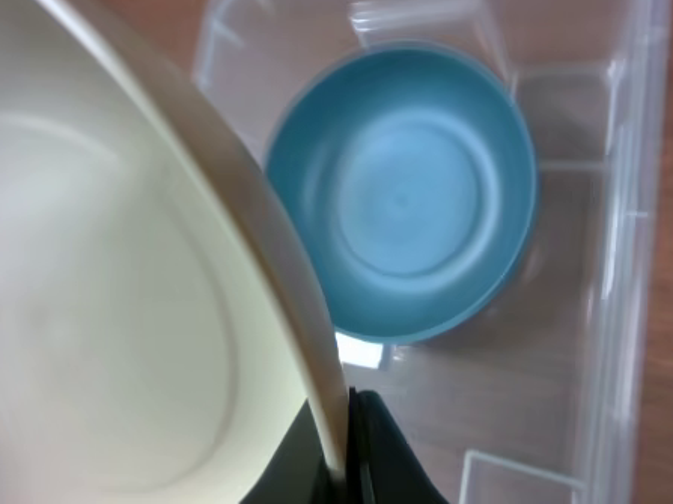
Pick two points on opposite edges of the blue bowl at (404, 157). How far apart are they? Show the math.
Real size ≈ 19.8 cm
Edges: (355, 59), (470, 315)
Size in the image = √((470 - 355)² + (315 - 59)²) = 281 px
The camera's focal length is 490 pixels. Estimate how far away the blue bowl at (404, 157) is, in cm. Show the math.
Depth = focal length × real size / size in the image = 490 × 19.8 / 281 = 34.5 cm
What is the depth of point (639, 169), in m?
0.33
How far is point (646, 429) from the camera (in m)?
0.29
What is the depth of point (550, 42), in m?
0.37
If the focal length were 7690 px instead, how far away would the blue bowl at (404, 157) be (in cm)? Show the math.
Depth = focal length × real size / size in the image = 7690 × 19.8 / 281 = 541.9 cm
